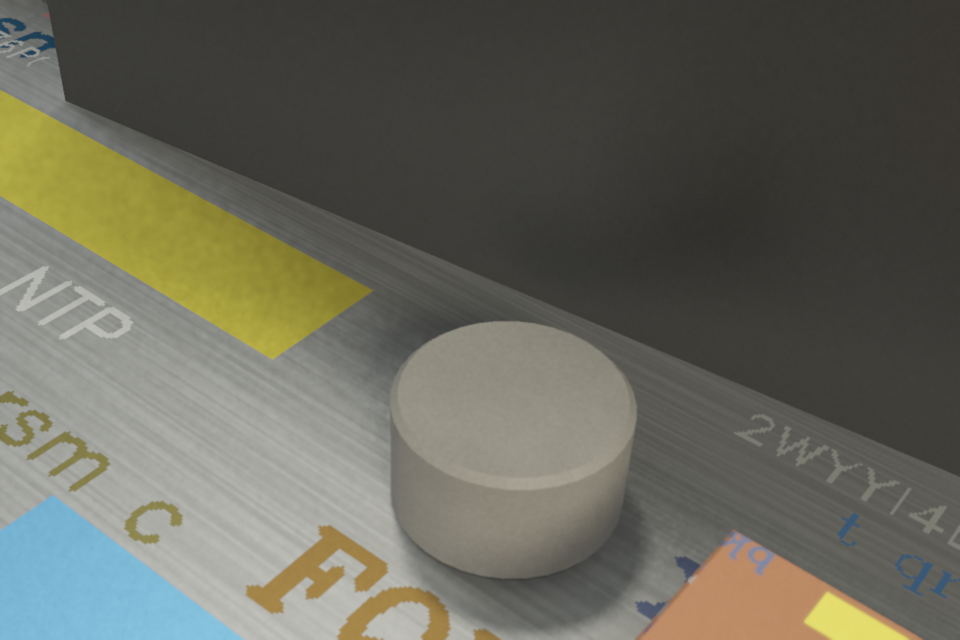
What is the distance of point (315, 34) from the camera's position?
0.272 metres

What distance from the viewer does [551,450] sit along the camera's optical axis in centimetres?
20.5

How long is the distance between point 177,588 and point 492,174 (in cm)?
10.7

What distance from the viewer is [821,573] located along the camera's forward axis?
219mm

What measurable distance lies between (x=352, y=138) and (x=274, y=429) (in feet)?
0.246

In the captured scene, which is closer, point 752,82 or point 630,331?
point 752,82

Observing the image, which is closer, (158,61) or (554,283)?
(554,283)

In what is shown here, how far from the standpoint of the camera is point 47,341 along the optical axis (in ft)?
0.848

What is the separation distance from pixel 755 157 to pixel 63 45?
188 millimetres

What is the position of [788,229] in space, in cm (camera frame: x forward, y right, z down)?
(23.2, 5.7, -1.7)

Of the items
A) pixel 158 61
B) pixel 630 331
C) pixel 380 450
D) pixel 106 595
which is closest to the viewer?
pixel 106 595

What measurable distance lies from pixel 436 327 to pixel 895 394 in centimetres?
9.3

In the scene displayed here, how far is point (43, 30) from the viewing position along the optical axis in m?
0.366

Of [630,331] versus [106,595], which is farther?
[630,331]

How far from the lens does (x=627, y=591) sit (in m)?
0.214

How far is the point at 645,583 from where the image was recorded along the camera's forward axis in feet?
0.708

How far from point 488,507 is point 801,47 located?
3.66 inches

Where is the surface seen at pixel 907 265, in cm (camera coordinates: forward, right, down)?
(22.2, 7.5, -1.0)

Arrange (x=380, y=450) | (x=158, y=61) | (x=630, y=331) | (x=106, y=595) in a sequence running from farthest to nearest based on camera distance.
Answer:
(x=158, y=61), (x=630, y=331), (x=380, y=450), (x=106, y=595)

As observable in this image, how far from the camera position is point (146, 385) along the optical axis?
249 mm

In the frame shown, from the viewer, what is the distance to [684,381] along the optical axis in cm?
25.7

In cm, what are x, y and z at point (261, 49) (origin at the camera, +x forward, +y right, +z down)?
(28.4, -4.9, -6.1)

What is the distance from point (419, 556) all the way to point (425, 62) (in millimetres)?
102
